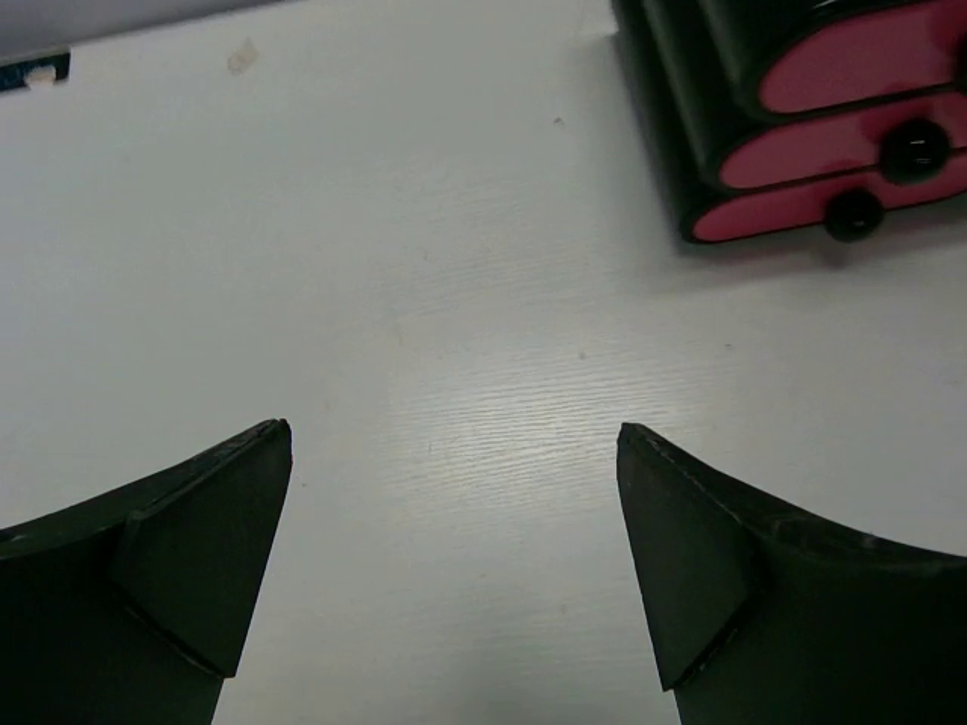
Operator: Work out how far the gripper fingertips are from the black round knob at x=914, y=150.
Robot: 0.283 m
